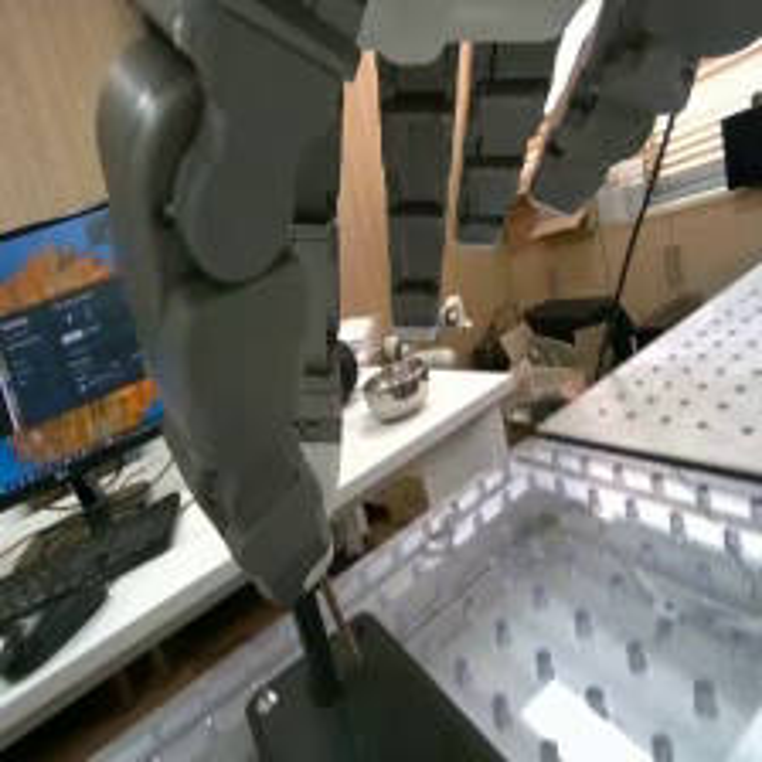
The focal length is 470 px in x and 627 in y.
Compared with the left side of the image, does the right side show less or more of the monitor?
Less.

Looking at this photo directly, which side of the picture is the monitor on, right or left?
Left.

